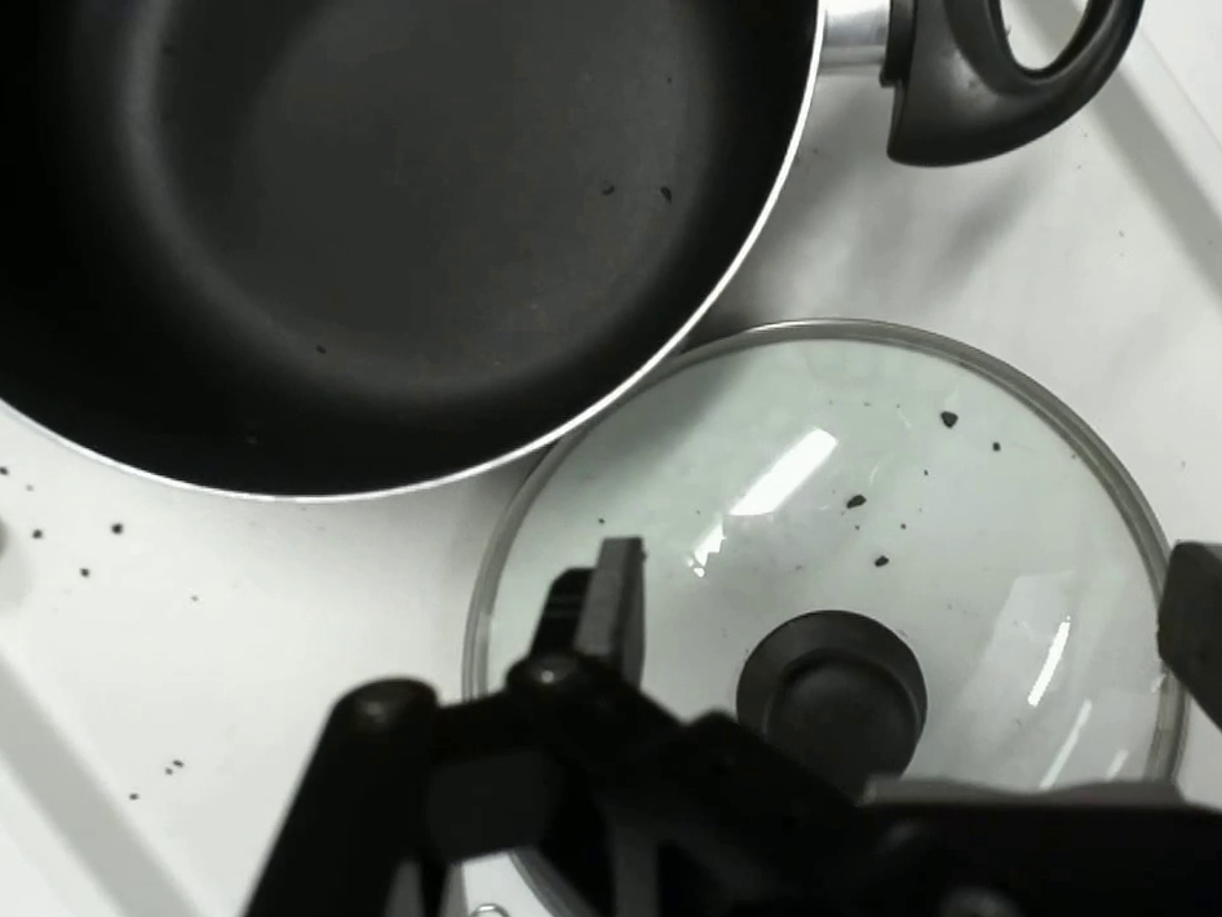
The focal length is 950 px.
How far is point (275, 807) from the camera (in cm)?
34.6
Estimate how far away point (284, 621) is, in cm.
34.1
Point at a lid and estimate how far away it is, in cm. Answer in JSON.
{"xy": [906, 546], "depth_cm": 33.7}
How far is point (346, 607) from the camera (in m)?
0.340
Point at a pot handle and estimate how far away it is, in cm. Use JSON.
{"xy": [981, 105], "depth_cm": 23.6}
